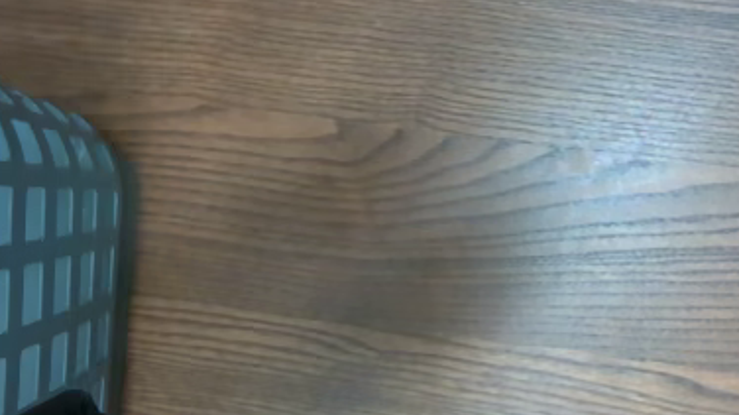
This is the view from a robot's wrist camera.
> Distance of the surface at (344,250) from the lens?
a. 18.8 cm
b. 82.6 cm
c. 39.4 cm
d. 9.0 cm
c
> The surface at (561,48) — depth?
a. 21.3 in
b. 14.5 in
b
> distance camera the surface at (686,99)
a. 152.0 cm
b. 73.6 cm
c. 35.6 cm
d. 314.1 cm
c
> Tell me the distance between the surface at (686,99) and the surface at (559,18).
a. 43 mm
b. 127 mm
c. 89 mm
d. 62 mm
c
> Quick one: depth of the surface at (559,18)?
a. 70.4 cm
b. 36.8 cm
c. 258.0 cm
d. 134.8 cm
b
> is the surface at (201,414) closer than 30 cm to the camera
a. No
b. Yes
a
